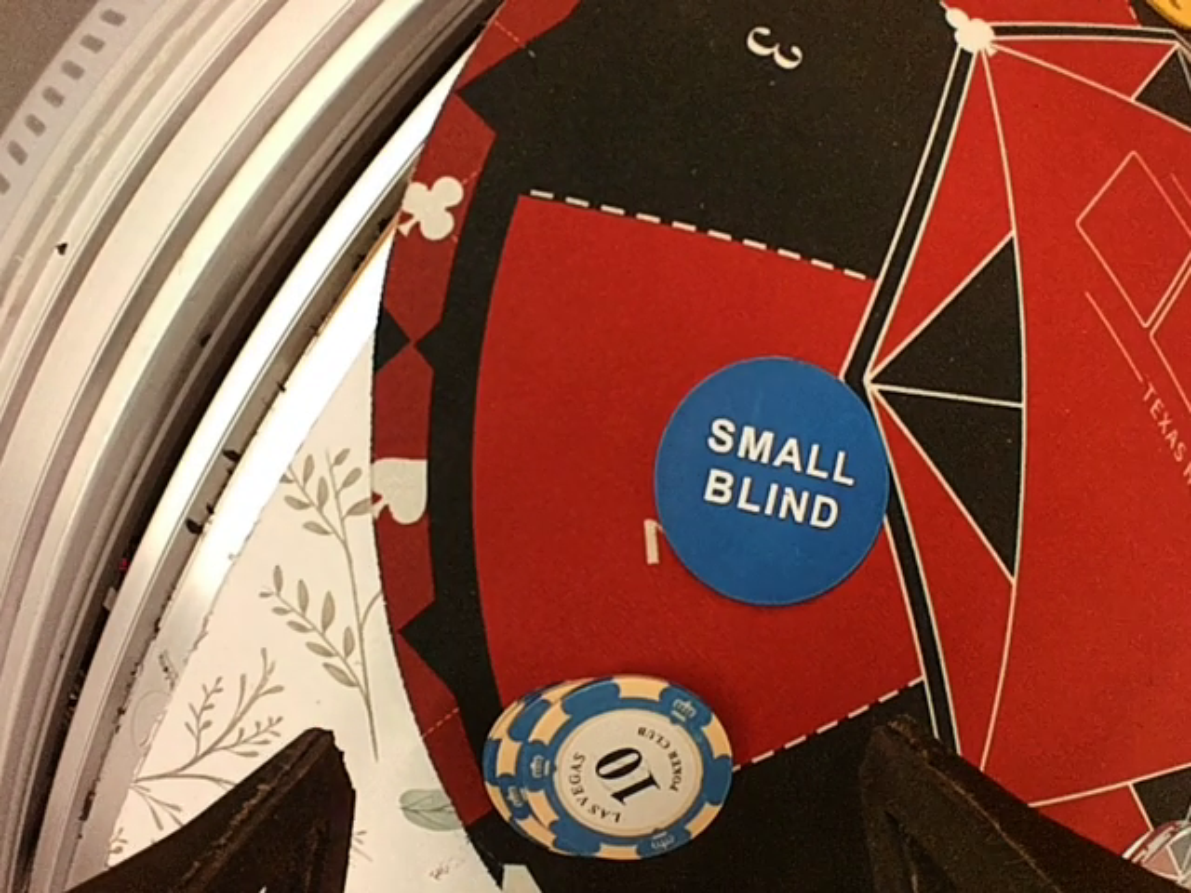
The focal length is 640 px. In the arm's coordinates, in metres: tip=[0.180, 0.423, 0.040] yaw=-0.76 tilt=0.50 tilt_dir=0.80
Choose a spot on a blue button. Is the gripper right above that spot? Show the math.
Blue button: pixel (771, 475)
Going straight down, the gripper lands at: (605, 732)
Error right in the picture ~ 0.033 m
Error up in the picture ~ 0.047 m
Picture right, in the arm's axes = (cos(yaw), sin(yaw)) = (cos(-0.76), sin(-0.76)) = (0.725, -0.689)
Picture up, in the arm's axes = (-sin(yaw), cos(yaw)) = (0.689, 0.725)
Move = error right * picture right + error up * picture up = 0.033 * (0.725, -0.689) + 0.047 * (0.689, 0.725) = (0.056, 0.011) m
New position = tip + move = (0.180, 0.423) + (0.056, 0.011) = (0.236, 0.434) m
Distance to move = sqrt(0.056**2 + 0.011**2) = 0.057 m
Lined up (within 0.02 m)? 0.057 >= 0.02, so no
